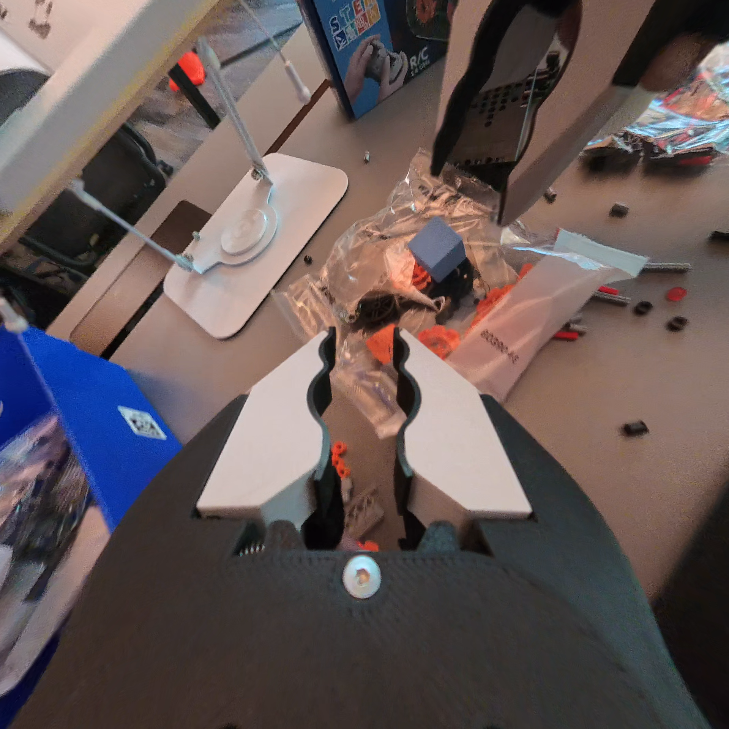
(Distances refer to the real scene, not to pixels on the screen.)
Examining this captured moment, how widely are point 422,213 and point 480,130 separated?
87 millimetres

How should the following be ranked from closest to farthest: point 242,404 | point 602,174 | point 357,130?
1. point 242,404
2. point 602,174
3. point 357,130

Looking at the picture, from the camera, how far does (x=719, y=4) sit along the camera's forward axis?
0.306 ft

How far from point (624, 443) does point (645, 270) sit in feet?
0.37

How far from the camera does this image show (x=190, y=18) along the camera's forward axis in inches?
7.88

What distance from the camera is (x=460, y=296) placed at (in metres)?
0.22

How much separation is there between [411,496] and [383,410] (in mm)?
140

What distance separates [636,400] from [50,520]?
0.38 metres

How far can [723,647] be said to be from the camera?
124mm

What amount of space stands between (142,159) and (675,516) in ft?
4.95

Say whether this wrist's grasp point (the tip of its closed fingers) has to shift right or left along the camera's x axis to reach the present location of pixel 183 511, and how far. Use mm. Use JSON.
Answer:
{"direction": "left", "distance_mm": 37}

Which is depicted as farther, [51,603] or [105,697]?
[51,603]

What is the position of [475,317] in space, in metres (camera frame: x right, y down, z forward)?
(0.075, -0.032, 0.208)

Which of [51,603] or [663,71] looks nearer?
[663,71]

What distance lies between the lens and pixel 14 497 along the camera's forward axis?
0.18m

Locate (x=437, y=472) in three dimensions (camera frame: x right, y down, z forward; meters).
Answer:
(0.017, 0.025, 0.070)

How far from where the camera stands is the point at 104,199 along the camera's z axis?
1.07m

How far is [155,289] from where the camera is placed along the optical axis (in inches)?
15.52

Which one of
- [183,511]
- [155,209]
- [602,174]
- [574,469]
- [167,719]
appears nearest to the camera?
[167,719]

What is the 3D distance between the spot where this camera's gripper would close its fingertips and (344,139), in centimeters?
32.0

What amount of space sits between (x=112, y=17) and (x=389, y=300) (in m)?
0.23

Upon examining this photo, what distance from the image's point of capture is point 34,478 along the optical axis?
0.637 ft

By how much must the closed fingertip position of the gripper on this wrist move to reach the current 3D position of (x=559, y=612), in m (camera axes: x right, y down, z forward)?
(0.029, 0.052, -0.106)

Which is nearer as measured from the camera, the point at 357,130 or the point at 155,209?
the point at 357,130

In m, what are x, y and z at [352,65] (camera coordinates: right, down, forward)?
(-0.012, -0.305, 0.312)

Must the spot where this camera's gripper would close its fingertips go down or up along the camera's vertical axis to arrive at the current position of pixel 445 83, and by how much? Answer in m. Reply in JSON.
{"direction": "up", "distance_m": 0.125}

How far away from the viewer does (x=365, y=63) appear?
0.32 meters
